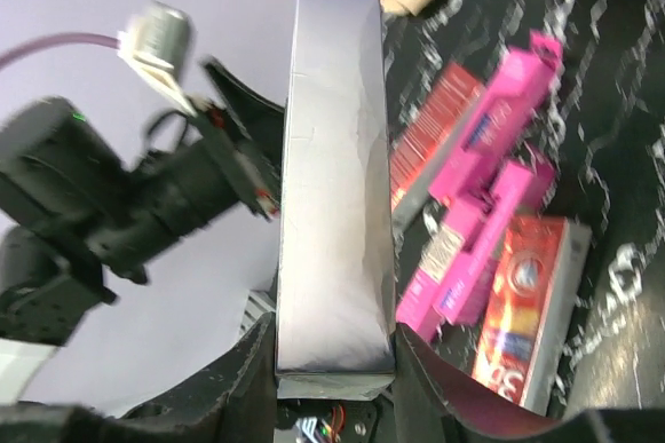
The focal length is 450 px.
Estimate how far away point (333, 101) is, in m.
0.173
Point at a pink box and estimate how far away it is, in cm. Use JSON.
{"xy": [517, 88], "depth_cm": 41.7}
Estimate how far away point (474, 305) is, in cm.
43.5
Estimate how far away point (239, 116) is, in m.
0.270
